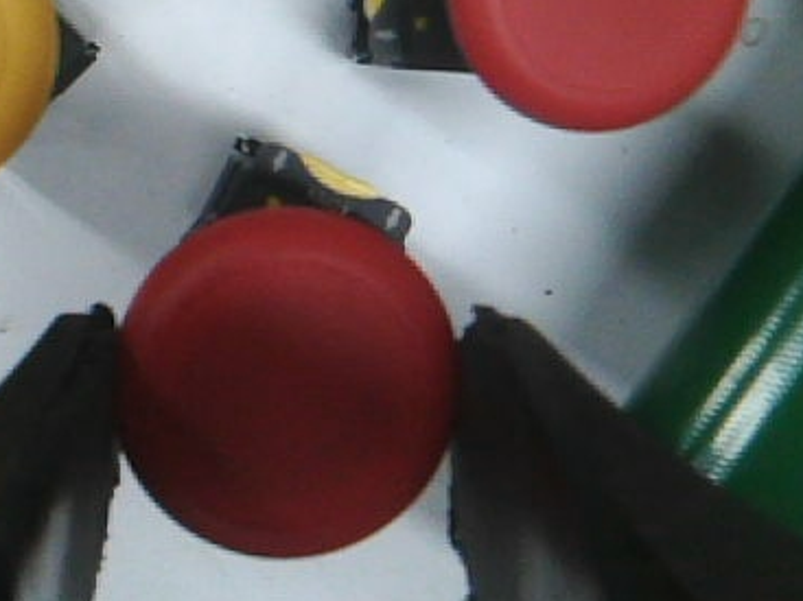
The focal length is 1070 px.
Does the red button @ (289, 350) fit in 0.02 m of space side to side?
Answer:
no
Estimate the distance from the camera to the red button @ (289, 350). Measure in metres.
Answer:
0.117
